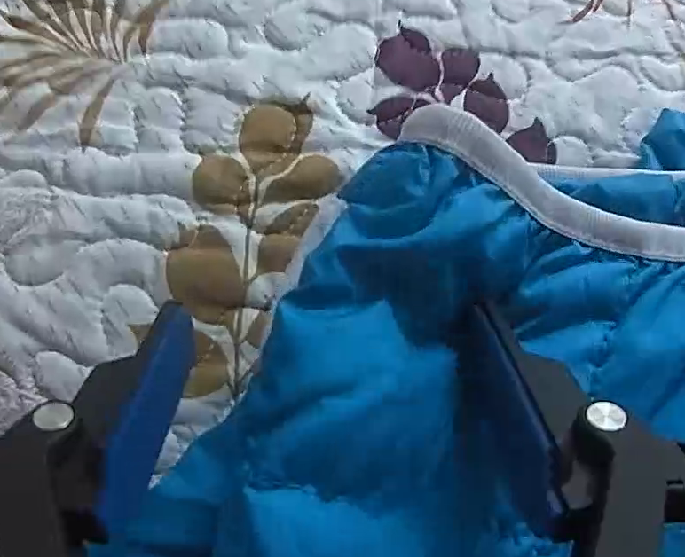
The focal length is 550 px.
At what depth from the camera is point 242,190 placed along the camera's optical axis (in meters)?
0.15

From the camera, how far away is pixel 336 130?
162 millimetres

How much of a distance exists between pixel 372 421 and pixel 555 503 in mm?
44

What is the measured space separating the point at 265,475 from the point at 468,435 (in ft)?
0.14

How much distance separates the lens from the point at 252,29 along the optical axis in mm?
165

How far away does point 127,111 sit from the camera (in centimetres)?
15.5

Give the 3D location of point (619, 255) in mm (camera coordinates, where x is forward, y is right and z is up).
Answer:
(121, 67, 3)

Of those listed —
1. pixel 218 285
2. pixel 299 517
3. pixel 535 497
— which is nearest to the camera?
pixel 535 497

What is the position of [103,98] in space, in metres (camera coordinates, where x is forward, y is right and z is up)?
(0.155, -0.076, 0.055)

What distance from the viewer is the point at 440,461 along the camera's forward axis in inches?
4.29

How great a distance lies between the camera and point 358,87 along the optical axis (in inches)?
6.50

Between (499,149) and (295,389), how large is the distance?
0.222ft

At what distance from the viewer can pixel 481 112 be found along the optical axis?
168 millimetres

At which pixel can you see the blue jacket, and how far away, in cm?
(634, 333), 11.6 cm

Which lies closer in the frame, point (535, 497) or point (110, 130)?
point (535, 497)

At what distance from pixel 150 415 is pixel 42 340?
71 millimetres

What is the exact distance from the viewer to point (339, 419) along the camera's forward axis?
0.351 ft

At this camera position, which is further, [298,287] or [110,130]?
[110,130]
